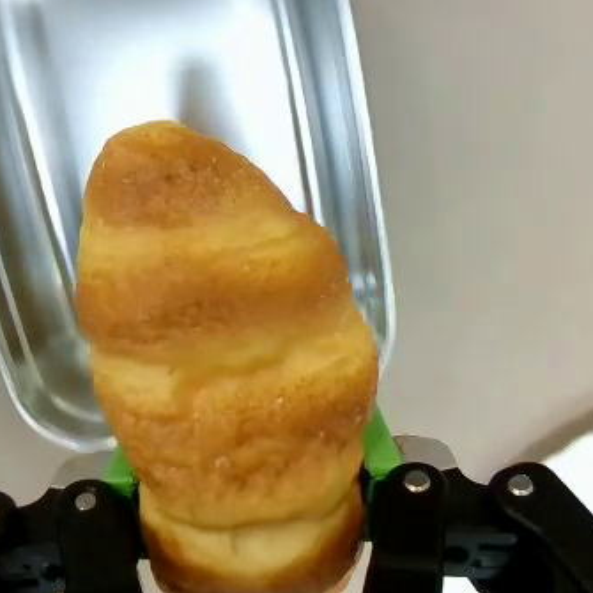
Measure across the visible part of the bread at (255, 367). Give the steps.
Physical size ≈ 4.7 cm
Endpoints: (106, 415), (369, 332)
Size in the image = sqrt((369 - 106)^2 + (415 - 332)^2) = 276 px
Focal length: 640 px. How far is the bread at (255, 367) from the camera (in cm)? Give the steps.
Distance = focal length * physical size / size in the image = 640 * 4.7 / 276 = 10.9 cm
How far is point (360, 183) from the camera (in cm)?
20.8
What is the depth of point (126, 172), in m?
0.109
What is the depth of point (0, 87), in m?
0.207
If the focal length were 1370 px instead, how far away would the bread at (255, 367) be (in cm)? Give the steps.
Distance = focal length * physical size / size in the image = 1370 * 4.7 / 276 = 23.3 cm
